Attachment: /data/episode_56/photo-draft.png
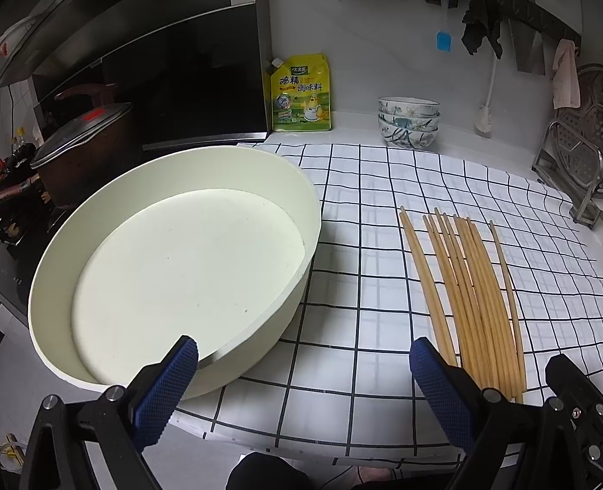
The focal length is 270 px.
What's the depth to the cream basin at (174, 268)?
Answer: 234 mm
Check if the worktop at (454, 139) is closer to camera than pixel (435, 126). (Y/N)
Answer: N
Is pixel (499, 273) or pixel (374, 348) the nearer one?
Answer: pixel (374, 348)
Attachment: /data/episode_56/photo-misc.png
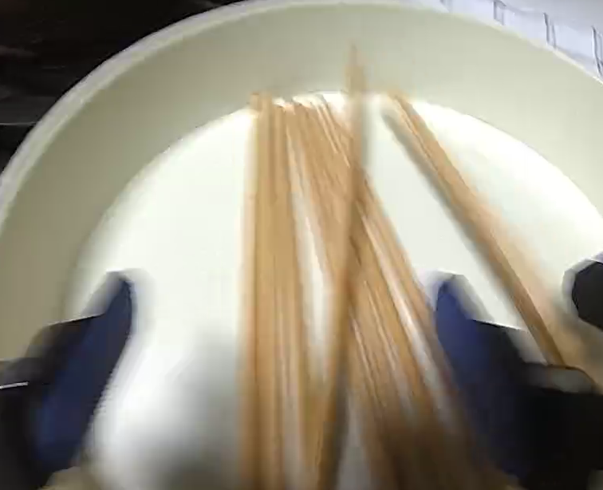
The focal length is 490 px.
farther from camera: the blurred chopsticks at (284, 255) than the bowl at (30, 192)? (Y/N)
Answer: Y
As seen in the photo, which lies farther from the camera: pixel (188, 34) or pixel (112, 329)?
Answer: pixel (188, 34)
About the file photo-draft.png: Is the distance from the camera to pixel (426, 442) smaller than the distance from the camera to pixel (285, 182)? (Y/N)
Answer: Y
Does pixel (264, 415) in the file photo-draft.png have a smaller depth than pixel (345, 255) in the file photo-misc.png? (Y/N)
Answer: Y
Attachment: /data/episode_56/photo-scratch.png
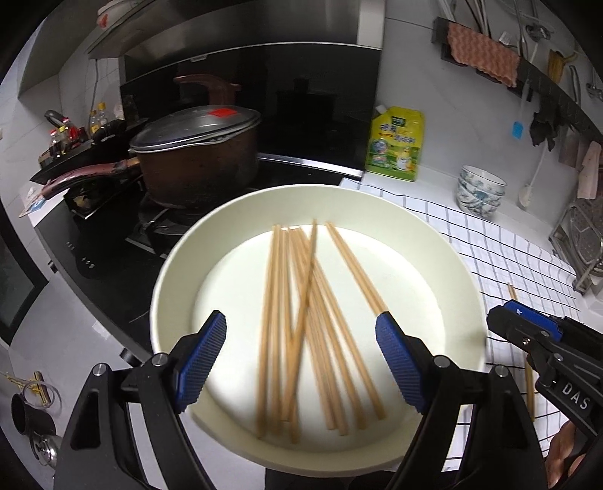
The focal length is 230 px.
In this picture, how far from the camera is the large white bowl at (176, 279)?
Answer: 186 mm
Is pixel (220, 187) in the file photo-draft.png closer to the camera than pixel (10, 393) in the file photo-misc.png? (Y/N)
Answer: N
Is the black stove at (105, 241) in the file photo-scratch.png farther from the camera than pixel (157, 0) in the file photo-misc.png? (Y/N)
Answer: Y
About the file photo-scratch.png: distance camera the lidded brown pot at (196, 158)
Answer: 229 mm
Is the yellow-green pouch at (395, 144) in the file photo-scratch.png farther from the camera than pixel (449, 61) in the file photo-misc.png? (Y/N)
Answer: Y
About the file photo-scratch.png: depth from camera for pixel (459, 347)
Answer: 164 mm
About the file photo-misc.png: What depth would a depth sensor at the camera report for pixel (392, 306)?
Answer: 191 mm
